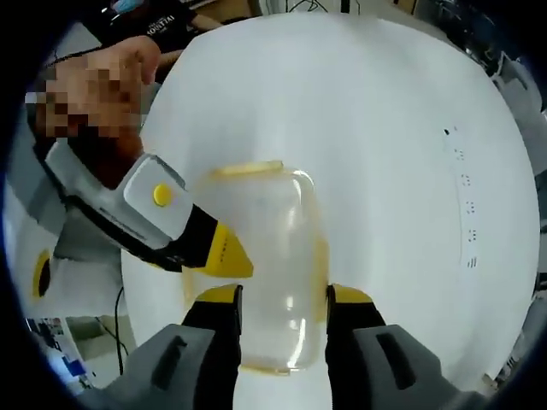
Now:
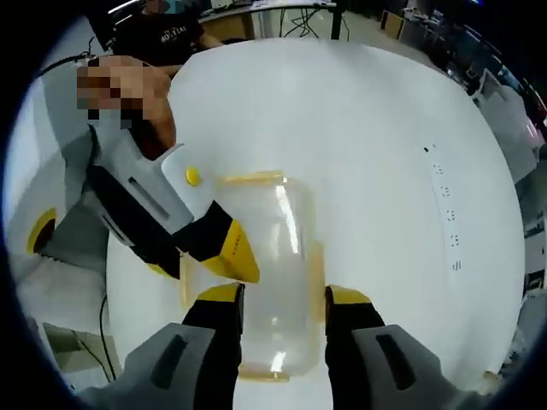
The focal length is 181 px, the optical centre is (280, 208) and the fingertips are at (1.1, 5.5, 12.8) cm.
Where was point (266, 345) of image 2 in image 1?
[269, 337]
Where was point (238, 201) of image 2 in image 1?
[237, 193]
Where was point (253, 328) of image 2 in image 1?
[257, 319]
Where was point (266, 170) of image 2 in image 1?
[265, 160]
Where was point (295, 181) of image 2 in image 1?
[296, 171]
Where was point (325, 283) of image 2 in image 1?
[328, 280]
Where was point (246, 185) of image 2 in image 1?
[245, 176]
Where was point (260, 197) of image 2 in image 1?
[259, 188]
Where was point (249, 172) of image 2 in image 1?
[247, 161]
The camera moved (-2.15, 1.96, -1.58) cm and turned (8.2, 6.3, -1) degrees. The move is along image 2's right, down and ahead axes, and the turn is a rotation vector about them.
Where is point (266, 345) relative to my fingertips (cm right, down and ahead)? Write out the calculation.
Same point in image 1: (269, 337)
Lens distortion: large, but it has little effect on this depth
Without the rotation = (269, 337) rotated by (-8.2, -6.3, 1) degrees = (243, 383)
Parallax in y = 383 - 345 = 38 px
Pixels from centre = 383 - 208 = 175 px
Depth = (focal length · move down - pixels from centre · move ahead) / parallax = (181 · 1.96 - 175 · (-1.58)) / 38 = (354.76 - (-276.5)) / 38 = 631.26 / 38 = 16.6 cm
Right of the camera ≈ -1.6 cm
Down from the camera ≈ 16.0 cm
Offset = (right, down, depth) - fingertips = (-1.6, 16.0, 16.6) - (1.1, 5.5, 12.8) = (-2.7, 10.5, 3.8) cm
Between the fingers? no
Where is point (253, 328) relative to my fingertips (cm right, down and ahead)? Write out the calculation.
Same point in image 1: (257, 319)
Lens distortion: large, but it has little effect on this depth
Without the rotation = (257, 319) rotated by (-8.2, -6.3, 1) degrees = (230, 361)
Parallax in y = 361 - 328 = 33 px
Pixels from centre = 361 - 208 = 153 px
Depth = (focal length · move down - pixels from centre · move ahead) / parallax = (181 · 1.96 - 153 · (-1.58)) / 33 = (354.76 - (-241.74)) / 33 = 596.5 / 33 = 18.1 cm
Right of the camera ≈ -3.2 cm
Down from the camera ≈ 14.5 cm
Offset = (right, down, depth) - fingertips = (-3.2, 14.5, 18.1) - (1.1, 5.5, 12.8) = (-4.3, 9.0, 5.3) cm
Between the fingers? no
